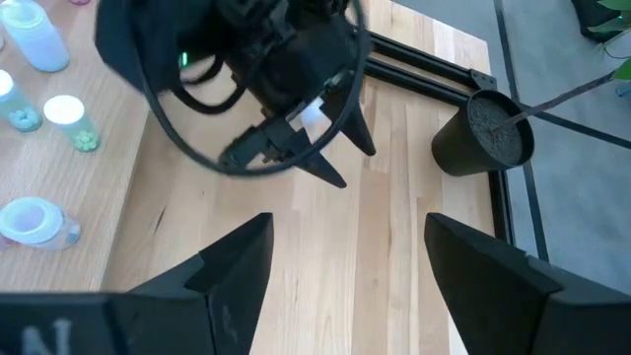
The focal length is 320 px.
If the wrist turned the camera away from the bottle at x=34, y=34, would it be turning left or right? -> right
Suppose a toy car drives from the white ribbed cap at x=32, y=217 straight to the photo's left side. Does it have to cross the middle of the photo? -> no
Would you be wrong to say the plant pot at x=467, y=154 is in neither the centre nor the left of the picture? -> no
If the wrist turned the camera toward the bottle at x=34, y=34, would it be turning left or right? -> left
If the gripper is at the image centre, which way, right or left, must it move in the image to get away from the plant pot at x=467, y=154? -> left
